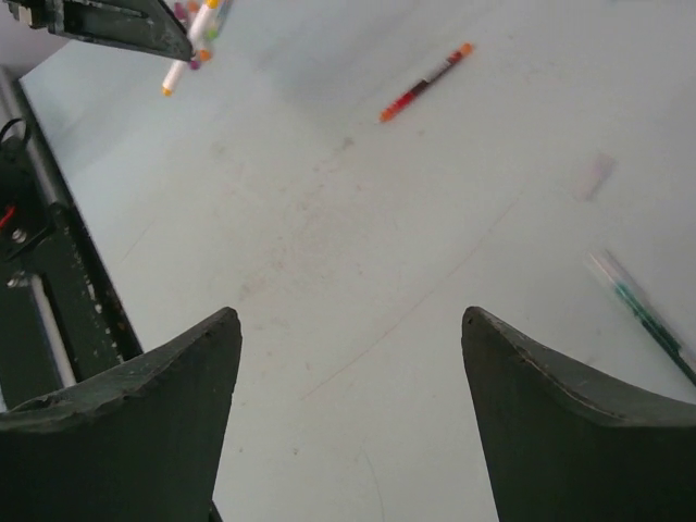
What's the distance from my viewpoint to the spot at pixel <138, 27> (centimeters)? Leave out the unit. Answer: 31.9
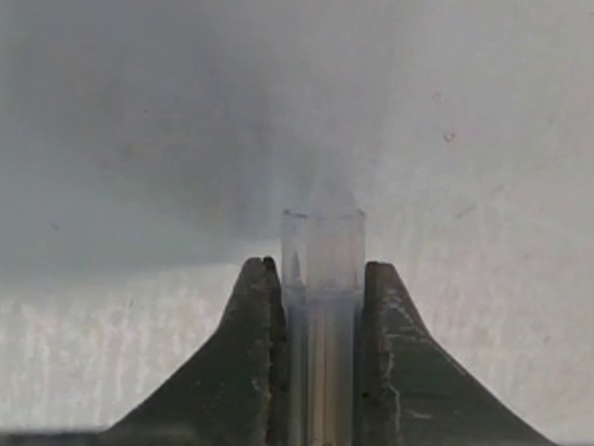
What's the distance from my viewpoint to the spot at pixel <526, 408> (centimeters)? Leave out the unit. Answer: 19.1
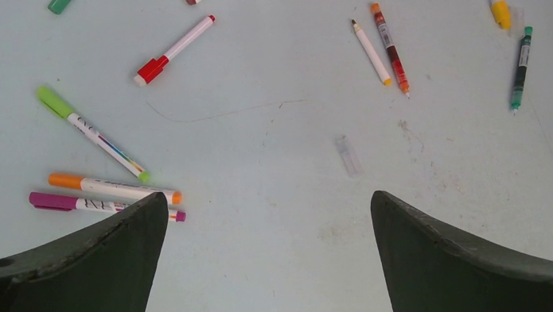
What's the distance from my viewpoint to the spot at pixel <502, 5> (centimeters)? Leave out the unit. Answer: 42.2
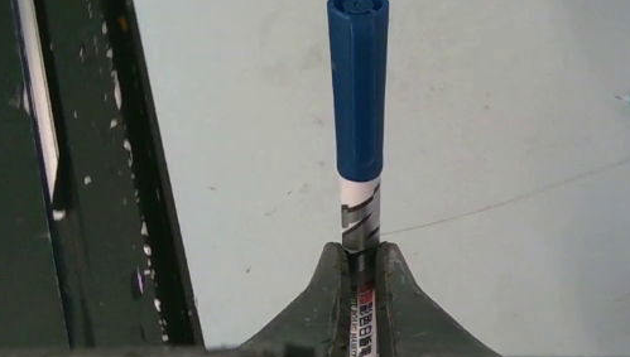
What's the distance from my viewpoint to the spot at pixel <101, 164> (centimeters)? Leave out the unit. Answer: 35.3
